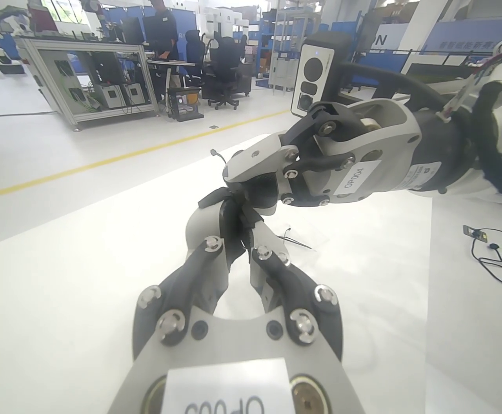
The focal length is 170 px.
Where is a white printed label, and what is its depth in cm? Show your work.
Pixel: (226, 386)
Opposite edges: (164, 386), (290, 386)
Size in the image = 290 − 164 = 126 px
Real size ≈ 3.4 cm
Depth = focal length × real size ÷ size in the image = 170 × 3.4 ÷ 126 = 4.6 cm
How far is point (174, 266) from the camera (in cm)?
29.5
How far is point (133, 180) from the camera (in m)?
1.61
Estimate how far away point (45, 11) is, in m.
1.94
